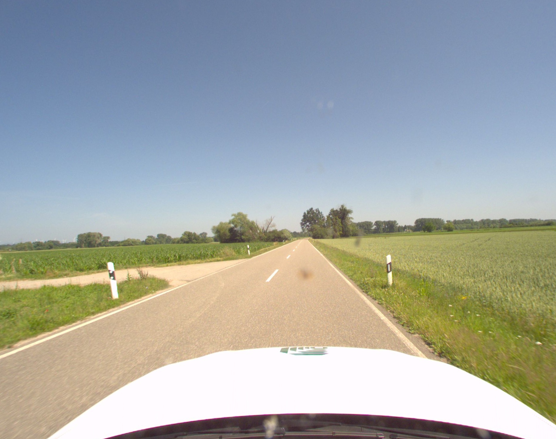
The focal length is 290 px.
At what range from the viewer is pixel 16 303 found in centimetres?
1030

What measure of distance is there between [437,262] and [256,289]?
26.9 feet

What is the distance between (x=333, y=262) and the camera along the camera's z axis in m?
17.0

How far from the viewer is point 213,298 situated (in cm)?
760

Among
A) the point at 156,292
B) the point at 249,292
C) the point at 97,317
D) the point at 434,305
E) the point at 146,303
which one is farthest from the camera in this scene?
the point at 156,292

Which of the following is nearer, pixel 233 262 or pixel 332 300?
pixel 332 300

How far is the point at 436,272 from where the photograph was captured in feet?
30.1

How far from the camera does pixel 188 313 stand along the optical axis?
606 centimetres

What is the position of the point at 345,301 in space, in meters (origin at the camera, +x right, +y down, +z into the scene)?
(1.59, 1.90, 6.63)

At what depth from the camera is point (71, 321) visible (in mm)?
5857

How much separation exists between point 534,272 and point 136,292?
11420 millimetres

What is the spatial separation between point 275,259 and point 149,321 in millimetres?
15473

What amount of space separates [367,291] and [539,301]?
3.65 meters

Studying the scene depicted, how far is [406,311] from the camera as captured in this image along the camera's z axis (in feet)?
17.1

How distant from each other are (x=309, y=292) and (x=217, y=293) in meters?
2.60

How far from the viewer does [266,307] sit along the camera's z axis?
249 inches

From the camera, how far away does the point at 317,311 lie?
5.88 meters

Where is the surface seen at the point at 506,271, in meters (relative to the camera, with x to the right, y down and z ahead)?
(7.03, 1.58, 8.33)

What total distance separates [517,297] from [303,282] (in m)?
5.83

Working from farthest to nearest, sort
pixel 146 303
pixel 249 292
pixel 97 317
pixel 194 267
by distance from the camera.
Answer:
pixel 194 267 > pixel 249 292 > pixel 146 303 > pixel 97 317

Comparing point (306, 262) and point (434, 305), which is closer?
point (434, 305)

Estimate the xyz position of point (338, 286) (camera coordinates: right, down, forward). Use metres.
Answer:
(1.90, 2.05, 8.83)

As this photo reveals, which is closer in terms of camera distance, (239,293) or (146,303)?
(146,303)
